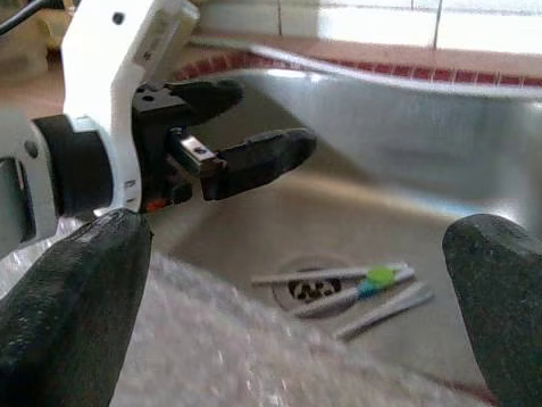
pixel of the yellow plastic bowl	Not in the image
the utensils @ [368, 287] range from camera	41.9 cm
